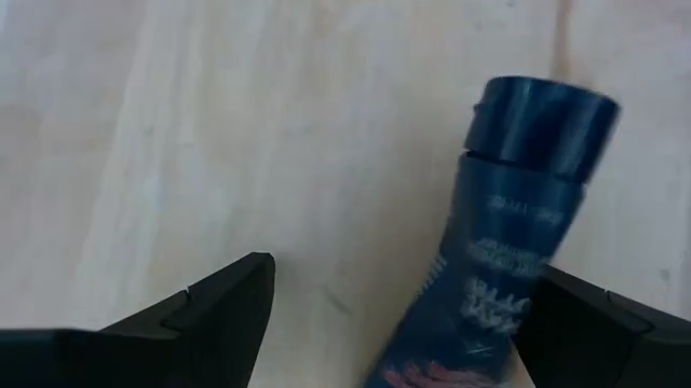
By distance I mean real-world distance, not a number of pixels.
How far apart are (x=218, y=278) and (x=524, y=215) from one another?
2.65 inches

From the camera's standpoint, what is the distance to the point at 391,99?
116 mm

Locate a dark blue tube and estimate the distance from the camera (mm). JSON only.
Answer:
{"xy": [507, 225], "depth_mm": 70}

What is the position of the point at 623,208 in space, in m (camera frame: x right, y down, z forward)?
(0.088, 0.003, 0.111)

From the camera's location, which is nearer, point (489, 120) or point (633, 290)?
point (489, 120)

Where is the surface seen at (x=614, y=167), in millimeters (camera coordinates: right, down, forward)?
(86, -10, 112)

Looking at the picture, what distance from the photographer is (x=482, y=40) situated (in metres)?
0.12

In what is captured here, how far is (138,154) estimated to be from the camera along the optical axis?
11.7 centimetres

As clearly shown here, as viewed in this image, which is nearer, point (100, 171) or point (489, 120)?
point (489, 120)

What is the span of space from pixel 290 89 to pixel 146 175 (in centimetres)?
5.6

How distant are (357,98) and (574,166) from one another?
69 mm

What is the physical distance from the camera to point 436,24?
117mm

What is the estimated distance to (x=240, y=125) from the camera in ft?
0.38

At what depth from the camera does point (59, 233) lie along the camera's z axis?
0.380ft

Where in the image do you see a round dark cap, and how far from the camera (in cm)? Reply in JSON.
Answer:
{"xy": [545, 123], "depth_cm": 6.6}

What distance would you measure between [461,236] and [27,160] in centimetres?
14.2

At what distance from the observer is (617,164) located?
112 millimetres

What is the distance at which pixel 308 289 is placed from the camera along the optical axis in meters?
0.11
